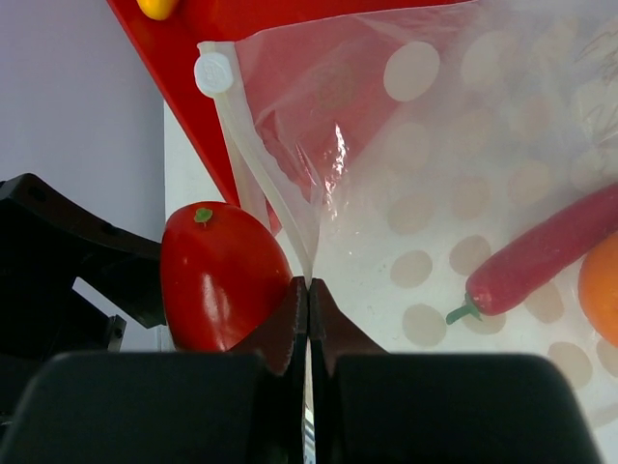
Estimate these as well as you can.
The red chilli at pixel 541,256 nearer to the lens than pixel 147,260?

no

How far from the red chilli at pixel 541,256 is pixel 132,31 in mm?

525 mm

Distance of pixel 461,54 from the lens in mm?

281 mm

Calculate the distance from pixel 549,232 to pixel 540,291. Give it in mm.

52 mm

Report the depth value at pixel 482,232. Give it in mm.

301 mm

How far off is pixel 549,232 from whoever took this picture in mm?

259 mm

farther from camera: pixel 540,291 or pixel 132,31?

pixel 132,31

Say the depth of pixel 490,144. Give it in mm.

281 mm

